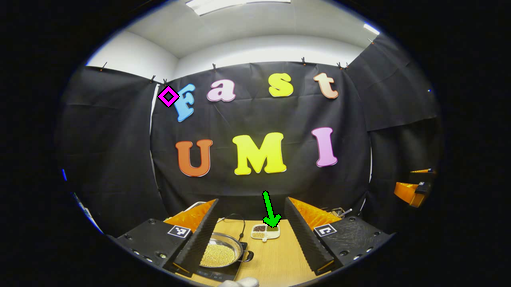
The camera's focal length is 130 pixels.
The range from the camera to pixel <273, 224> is 24.2 inches.
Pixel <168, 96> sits 33.6 inches from the camera.
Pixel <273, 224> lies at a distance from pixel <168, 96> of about 53.8 inches.
